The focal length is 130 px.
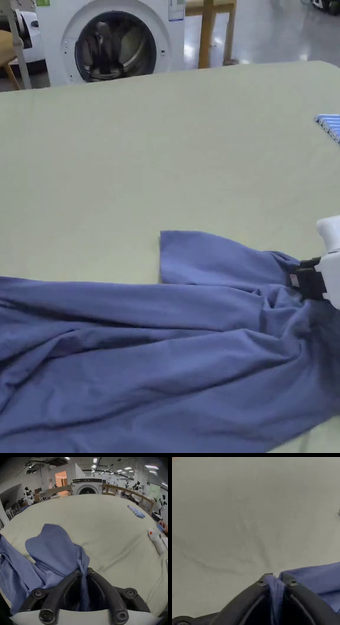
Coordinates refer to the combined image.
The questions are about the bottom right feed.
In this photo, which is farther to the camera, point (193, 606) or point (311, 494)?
point (311, 494)

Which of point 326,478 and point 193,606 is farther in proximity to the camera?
point 326,478

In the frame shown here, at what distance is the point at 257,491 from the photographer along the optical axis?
34.7 cm

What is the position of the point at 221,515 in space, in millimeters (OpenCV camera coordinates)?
(-82, -58, 294)

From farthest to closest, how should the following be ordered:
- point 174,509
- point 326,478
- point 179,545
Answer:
1. point 326,478
2. point 174,509
3. point 179,545

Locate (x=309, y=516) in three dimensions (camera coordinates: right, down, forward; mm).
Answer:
(127, -56, 285)

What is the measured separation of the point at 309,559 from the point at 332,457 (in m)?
0.77

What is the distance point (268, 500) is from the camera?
0.32 metres

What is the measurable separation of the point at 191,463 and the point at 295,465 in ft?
1.67

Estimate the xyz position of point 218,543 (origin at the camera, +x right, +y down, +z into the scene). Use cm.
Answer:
(-7.4, 0.6, 24.9)

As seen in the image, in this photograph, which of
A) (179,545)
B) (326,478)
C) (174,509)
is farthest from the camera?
(326,478)

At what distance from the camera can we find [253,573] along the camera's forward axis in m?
0.21

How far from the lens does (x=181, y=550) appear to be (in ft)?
0.78

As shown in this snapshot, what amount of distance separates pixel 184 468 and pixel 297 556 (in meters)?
0.60

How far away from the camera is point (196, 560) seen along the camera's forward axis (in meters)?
0.23

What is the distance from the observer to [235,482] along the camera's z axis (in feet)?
1.26

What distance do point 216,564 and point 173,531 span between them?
14.2 centimetres

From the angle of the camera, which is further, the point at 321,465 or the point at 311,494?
the point at 321,465

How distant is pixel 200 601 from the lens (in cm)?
18.5

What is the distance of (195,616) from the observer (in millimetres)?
171

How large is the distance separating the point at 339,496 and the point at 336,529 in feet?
0.53

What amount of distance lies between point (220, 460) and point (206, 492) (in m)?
0.29

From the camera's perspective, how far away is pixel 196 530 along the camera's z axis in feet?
0.88
